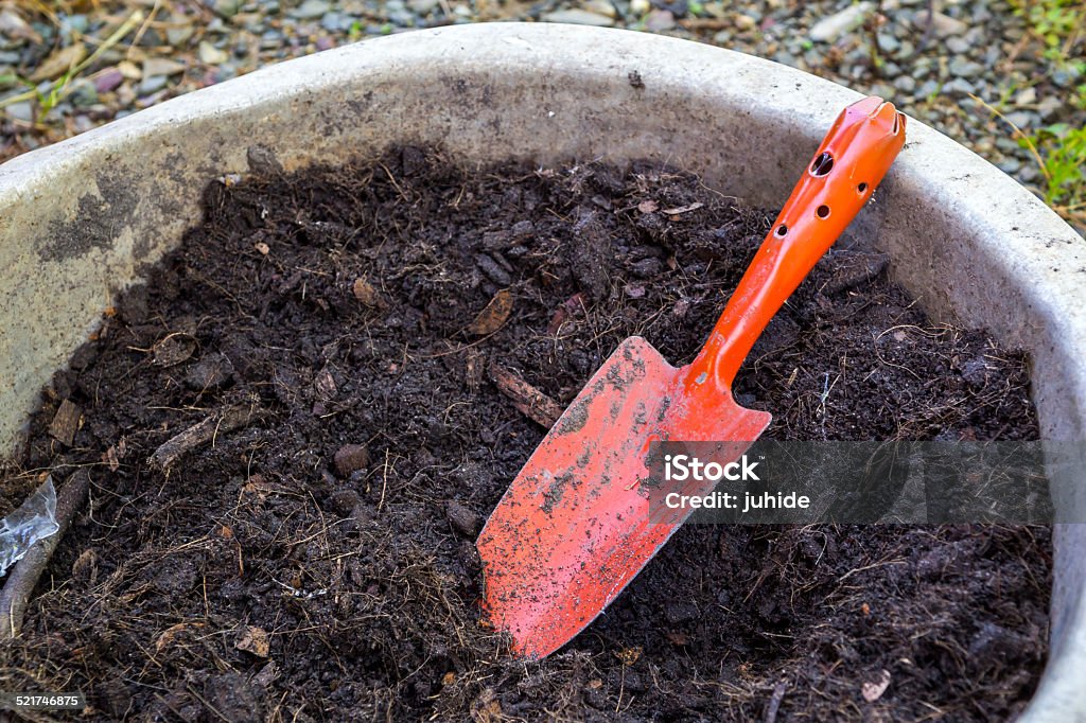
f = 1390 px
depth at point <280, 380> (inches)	22.5
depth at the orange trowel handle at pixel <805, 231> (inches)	21.4
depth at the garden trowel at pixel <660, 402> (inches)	22.1
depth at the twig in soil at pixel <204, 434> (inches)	22.0
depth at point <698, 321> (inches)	22.9
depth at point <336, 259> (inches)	23.6
